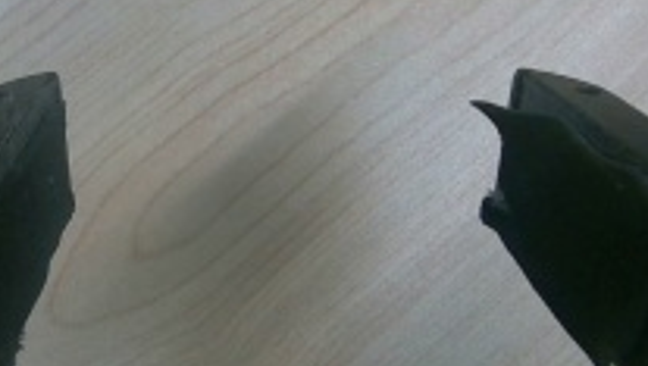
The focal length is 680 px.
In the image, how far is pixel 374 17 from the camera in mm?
146

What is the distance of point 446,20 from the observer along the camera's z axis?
5.85 inches

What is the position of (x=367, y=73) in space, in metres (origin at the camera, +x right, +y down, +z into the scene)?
(0.009, -0.023, 0.146)

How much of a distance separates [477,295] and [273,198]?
4.9 centimetres

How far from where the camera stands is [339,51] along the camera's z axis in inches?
5.69

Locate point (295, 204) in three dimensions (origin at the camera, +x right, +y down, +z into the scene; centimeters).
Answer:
(-0.6, 0.4, 14.4)

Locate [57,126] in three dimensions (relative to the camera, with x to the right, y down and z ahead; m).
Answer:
(-0.039, -0.008, 0.096)

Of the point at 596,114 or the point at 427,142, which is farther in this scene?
the point at 427,142

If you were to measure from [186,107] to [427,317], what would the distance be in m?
0.068

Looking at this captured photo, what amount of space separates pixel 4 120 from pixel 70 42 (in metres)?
0.055

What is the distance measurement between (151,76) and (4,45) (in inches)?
1.21

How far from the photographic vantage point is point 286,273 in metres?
0.144

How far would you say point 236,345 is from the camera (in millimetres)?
143

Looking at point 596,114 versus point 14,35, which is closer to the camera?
point 596,114

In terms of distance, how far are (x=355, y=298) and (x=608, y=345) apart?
6.6 cm

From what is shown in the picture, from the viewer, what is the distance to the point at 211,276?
5.56 inches

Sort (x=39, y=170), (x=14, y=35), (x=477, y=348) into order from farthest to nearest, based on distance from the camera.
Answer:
(x=477, y=348)
(x=14, y=35)
(x=39, y=170)

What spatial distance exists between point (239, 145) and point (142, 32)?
3.1 centimetres

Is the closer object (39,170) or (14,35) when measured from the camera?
(39,170)

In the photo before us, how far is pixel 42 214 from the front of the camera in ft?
0.295

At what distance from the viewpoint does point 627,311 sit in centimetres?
8.3

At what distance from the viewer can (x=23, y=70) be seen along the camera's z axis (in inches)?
5.20

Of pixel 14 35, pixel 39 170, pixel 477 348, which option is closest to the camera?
pixel 39 170
